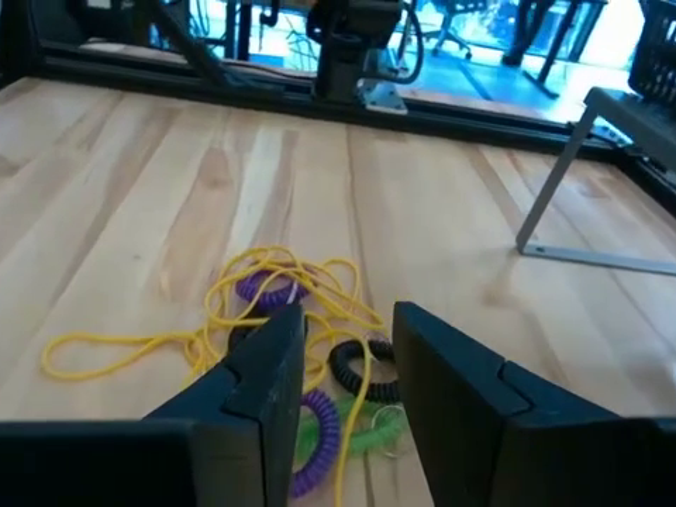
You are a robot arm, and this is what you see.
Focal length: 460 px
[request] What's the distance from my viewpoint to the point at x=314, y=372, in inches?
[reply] approx. 10.0 inches
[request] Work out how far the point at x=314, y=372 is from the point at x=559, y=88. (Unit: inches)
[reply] approx. 165.6 inches
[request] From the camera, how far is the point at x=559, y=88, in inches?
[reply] approx. 149.0 inches
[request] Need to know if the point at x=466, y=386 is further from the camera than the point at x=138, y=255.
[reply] nope
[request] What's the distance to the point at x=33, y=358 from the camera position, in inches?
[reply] approx. 8.8 inches
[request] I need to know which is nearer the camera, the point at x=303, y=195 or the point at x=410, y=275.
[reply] the point at x=410, y=275
